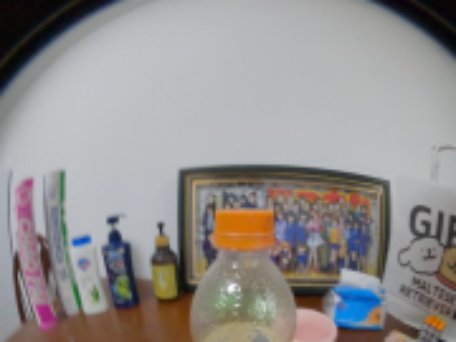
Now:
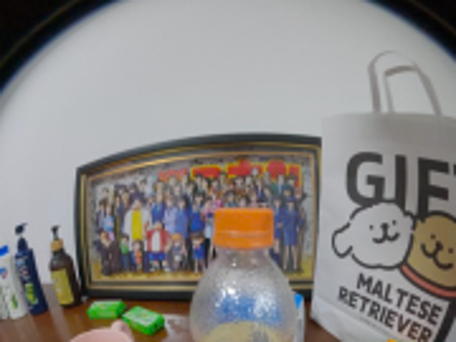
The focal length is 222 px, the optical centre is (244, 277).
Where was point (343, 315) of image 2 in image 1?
[401, 302]
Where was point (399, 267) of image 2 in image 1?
[435, 273]
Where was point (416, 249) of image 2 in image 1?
[445, 264]
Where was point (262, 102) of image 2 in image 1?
[341, 142]
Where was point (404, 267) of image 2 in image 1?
[438, 274]
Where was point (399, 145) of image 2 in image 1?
[441, 205]
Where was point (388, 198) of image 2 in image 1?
[432, 235]
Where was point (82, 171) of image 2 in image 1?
[185, 173]
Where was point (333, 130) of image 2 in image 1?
[403, 186]
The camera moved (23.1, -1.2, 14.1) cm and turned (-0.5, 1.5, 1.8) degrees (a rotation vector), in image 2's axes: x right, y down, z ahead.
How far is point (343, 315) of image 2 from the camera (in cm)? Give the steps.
Same point in image 1: (401, 302)
Lens distortion: too large to triangulate
Estimated depth ≈ 31.6 cm
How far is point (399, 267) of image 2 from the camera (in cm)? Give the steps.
Same point in image 1: (435, 273)
Lens distortion: too large to triangulate
Estimated depth ≈ 22.7 cm
